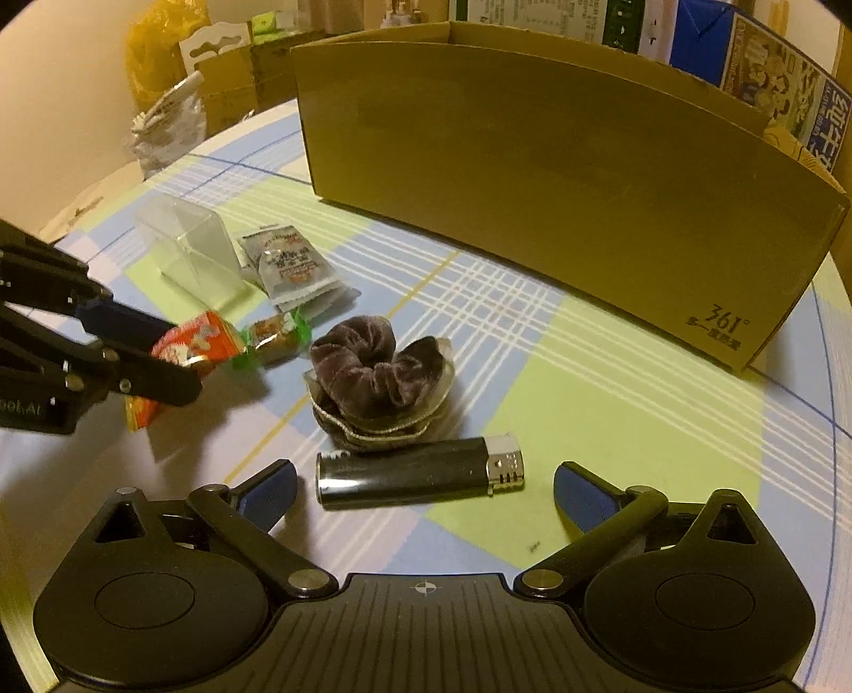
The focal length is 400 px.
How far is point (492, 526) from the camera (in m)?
0.144
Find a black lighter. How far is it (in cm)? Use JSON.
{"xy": [418, 473], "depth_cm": 14.8}
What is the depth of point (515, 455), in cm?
15.2
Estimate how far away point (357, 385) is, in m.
0.143
